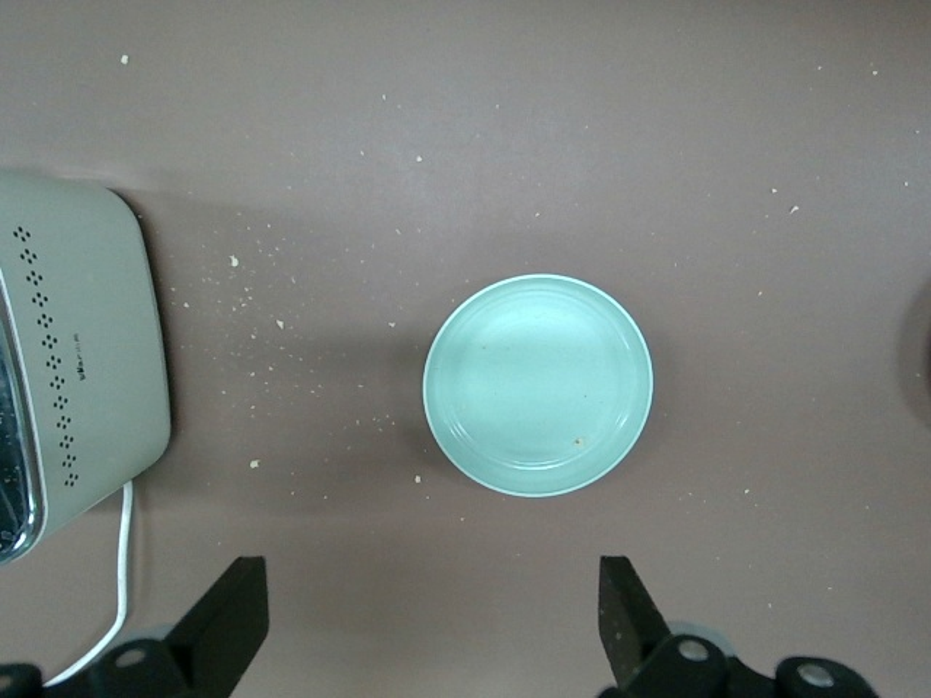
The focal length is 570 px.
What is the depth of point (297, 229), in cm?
47.8
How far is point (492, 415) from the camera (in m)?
0.51
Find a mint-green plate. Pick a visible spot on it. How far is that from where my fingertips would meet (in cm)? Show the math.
Where the fingertips would meet: pixel (435, 568), depth ≈ 16.4 cm
Mint-green plate: pixel (538, 374), depth ≈ 50.2 cm
Forward = object depth - fingertip depth = 50.2 - 16.4 = 33.8 cm
Right of the fingertips ≈ 7.1 cm
Down from the fingertips ≈ -4.5 cm
Total distance = sqrt(forward^2 + right^2 + down^2) = sqrt(33.8^2 + 7.1^2 + (-4.5)^2) = 34.8 cm
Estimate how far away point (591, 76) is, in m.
0.46
